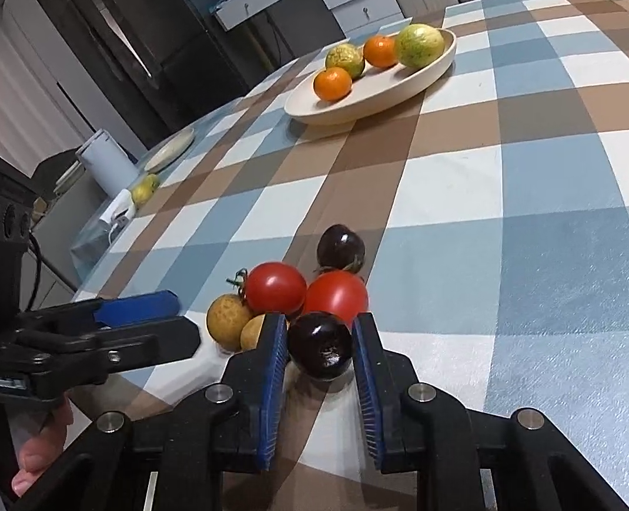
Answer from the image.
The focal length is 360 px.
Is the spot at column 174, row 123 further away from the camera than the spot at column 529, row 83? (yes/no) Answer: yes
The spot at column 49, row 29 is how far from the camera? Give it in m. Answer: 2.013 m
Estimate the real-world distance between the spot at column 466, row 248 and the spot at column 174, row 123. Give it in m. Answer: 2.881 m
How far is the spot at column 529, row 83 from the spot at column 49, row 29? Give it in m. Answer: 3.542 m
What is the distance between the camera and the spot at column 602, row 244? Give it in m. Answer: 0.120 m
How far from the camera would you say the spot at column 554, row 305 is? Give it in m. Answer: 0.119 m
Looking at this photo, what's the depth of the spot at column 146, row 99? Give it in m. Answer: 2.453 m
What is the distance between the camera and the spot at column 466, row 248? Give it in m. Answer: 0.161 m
